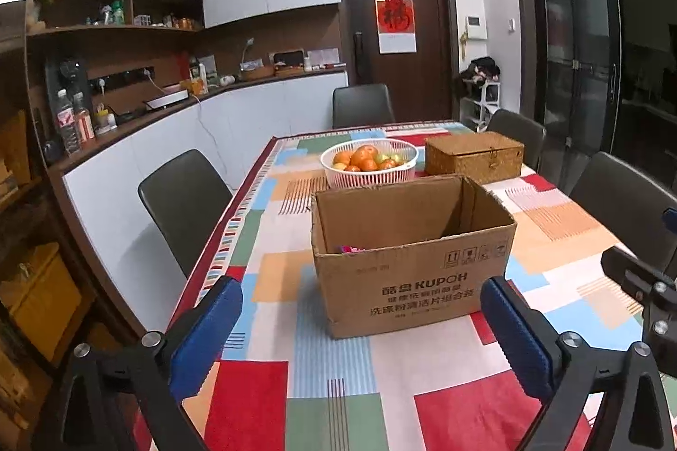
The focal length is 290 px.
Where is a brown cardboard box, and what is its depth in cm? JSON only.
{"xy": [418, 285], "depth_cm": 31.4}
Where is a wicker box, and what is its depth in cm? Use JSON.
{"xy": [486, 157], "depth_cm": 68.2}
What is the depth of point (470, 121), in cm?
231.7
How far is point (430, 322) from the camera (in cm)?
35.7
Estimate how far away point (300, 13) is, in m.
1.929
